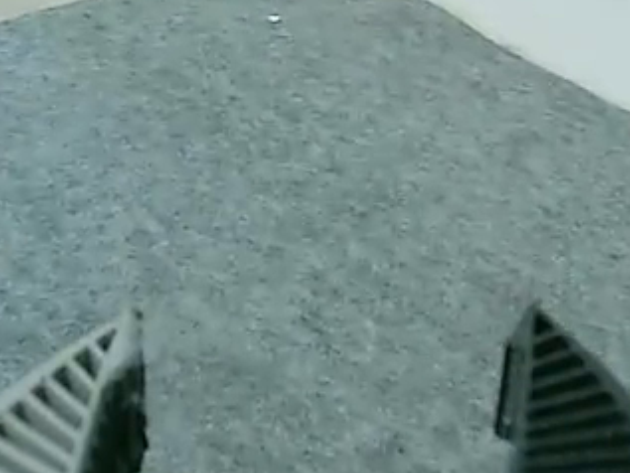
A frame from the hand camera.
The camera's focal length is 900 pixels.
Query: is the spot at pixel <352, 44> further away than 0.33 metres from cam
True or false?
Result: True
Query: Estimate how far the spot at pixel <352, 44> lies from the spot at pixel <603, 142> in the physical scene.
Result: 0.146 metres
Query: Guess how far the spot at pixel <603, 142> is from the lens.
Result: 0.471 metres
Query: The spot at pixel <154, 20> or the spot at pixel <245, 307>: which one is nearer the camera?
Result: The spot at pixel <245, 307>
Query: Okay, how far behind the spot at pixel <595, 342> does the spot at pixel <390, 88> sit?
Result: 0.124 metres
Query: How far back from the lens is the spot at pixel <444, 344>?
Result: 0.347 metres
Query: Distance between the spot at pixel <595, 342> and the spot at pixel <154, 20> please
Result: 0.298 metres
